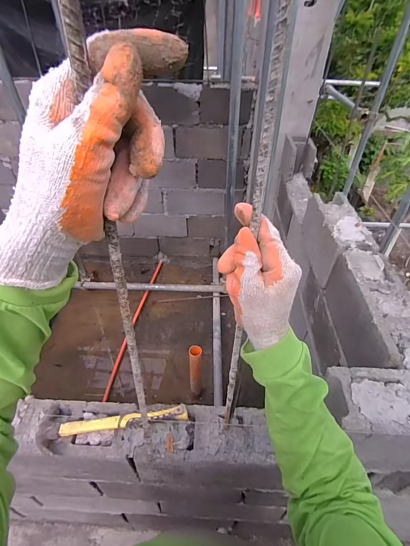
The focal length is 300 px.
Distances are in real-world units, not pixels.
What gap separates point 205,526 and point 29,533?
67.6cm

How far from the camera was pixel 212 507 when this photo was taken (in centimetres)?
99.3

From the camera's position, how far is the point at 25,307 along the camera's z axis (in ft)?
0.781

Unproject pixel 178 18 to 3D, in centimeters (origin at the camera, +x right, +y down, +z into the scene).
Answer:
(-16.4, -159.5, 187.6)

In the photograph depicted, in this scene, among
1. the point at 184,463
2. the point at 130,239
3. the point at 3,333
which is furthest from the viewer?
the point at 130,239

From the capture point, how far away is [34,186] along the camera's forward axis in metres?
0.185

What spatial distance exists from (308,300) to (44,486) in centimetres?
101.2

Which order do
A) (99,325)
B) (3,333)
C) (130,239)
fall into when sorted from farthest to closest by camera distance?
1. (130,239)
2. (99,325)
3. (3,333)

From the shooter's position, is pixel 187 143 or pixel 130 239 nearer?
pixel 187 143

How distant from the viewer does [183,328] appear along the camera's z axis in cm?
192.7

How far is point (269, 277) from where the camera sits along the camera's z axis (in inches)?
12.88

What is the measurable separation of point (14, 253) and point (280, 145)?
1736mm

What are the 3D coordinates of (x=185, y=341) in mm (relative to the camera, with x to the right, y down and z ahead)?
(-121, 431, 1897)

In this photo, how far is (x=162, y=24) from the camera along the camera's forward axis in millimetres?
1915

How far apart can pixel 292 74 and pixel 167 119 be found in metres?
0.680

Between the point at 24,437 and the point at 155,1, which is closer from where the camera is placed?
the point at 24,437

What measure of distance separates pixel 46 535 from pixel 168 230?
1.715 metres

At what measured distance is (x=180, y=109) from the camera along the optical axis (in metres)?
1.652

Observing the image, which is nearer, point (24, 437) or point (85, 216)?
point (85, 216)

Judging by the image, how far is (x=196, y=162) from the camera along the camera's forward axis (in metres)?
1.853

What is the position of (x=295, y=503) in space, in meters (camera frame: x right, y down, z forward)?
(0.110, 0.283, 0.367)

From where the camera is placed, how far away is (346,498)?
329 mm

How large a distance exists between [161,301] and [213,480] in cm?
138.5
